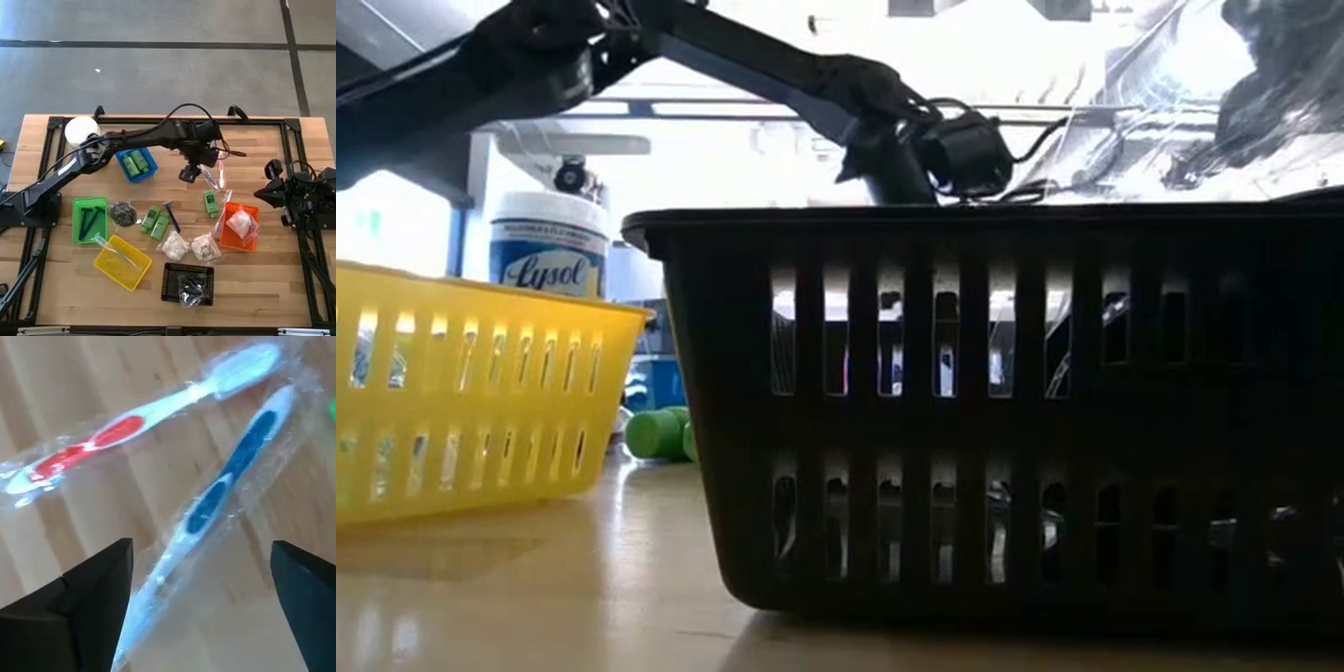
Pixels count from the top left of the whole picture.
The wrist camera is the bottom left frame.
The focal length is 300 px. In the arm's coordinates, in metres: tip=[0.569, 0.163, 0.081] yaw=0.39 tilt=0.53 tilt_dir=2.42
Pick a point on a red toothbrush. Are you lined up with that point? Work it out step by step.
Red toothbrush: at (110, 433)
Spot straight below the gripper: (219, 554)
Offset right in the image ≈ -0.053 m
Offset up in the image ≈ 0.062 m
Image right, in the arm's axes = (cos(yaw), sin(yaw)) = (cos(0.39), sin(0.39)) = (0.925, 0.380)
Image up, in the arm's axes = (-sin(yaw), cos(yaw)) = (-0.380, 0.925)
Move = offset right · image right + offset up · image up = -0.053 · (0.925, 0.380) + 0.062 · (-0.380, 0.925) = (-0.073, 0.037) m
New position = tip + move = (0.569, 0.163) + (-0.073, 0.037) = (0.496, 0.200) m
Distance to move = √((-0.073)² + 0.037²) = 0.082 m
Lined up (within 0.02 m)? 0.082 ≥ 0.02, so no
